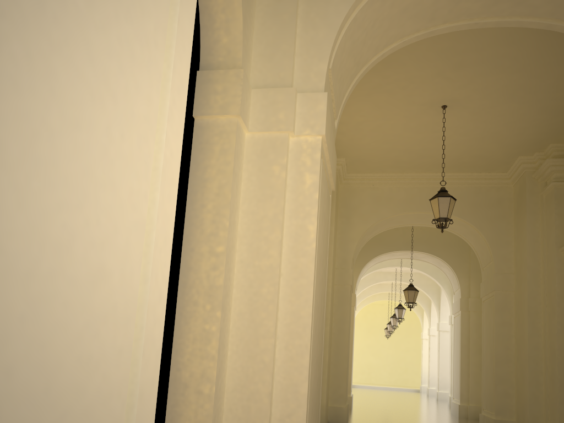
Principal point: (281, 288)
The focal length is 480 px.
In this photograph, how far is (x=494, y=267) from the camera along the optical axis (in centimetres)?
1225

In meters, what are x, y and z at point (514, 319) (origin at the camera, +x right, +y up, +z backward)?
(5.74, -0.76, -11.93)

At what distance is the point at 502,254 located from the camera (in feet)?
40.1

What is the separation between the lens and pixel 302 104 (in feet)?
14.9

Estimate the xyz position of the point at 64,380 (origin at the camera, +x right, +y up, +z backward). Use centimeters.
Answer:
(-36, -15, -79)

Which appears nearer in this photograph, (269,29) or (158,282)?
(158,282)

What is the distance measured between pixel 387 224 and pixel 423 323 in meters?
20.6

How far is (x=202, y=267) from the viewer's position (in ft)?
13.3

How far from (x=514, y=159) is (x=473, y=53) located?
4.52 metres

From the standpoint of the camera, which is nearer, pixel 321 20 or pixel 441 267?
pixel 321 20

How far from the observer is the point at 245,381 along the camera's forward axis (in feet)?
13.6

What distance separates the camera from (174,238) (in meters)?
3.96

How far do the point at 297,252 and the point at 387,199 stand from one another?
364 inches

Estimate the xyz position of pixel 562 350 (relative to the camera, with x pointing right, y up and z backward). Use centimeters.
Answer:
(583, -128, -1001)

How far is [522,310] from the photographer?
11305 mm

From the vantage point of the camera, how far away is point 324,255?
5226mm

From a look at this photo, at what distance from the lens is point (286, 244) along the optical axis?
4380 mm

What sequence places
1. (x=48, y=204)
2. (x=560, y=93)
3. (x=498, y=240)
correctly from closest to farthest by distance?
(x=48, y=204) < (x=560, y=93) < (x=498, y=240)

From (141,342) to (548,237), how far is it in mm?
11640

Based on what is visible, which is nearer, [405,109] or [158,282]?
[158,282]

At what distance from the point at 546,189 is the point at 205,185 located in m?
9.49

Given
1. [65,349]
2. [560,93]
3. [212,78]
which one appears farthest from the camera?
[560,93]

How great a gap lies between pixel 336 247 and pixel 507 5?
787 centimetres
